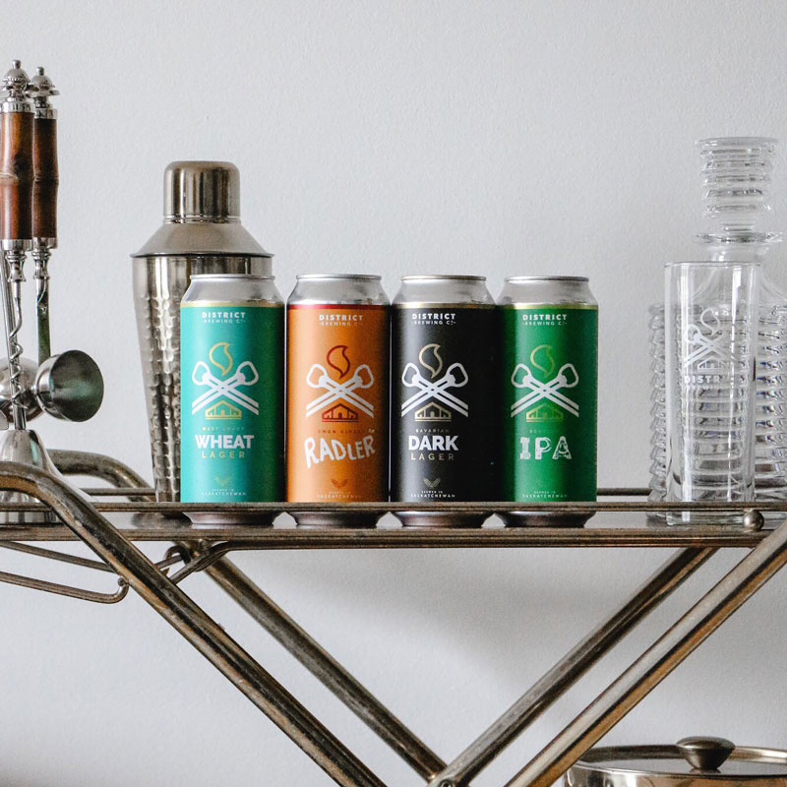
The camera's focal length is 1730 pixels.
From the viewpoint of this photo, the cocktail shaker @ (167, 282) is 114.7 centimeters away.
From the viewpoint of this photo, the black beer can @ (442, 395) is 108.6 centimeters away.
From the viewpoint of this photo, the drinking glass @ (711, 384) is 111.0 centimeters away.
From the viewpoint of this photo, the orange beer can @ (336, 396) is 108.5 centimeters away.
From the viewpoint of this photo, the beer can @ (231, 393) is 108.4 centimeters away.
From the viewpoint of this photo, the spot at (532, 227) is 138.6 centimeters away.
